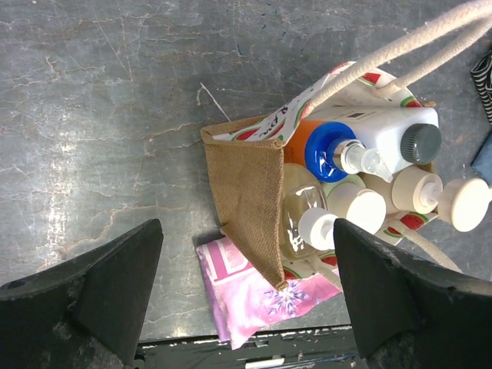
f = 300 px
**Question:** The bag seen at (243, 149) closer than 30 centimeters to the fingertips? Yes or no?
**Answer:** Yes

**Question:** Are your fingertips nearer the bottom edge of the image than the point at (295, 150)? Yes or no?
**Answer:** Yes

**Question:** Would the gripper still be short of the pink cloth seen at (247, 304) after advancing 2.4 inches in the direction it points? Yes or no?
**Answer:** No

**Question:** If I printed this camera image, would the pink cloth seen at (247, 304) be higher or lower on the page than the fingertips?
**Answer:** Lower

